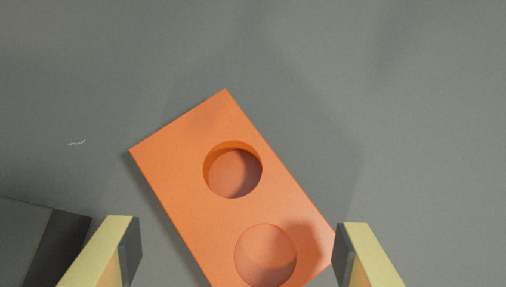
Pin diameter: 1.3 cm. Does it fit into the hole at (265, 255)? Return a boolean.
true
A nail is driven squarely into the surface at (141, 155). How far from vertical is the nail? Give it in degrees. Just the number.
0
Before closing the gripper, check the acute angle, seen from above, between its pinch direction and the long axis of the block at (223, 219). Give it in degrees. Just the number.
53
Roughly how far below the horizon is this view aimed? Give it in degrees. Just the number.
72
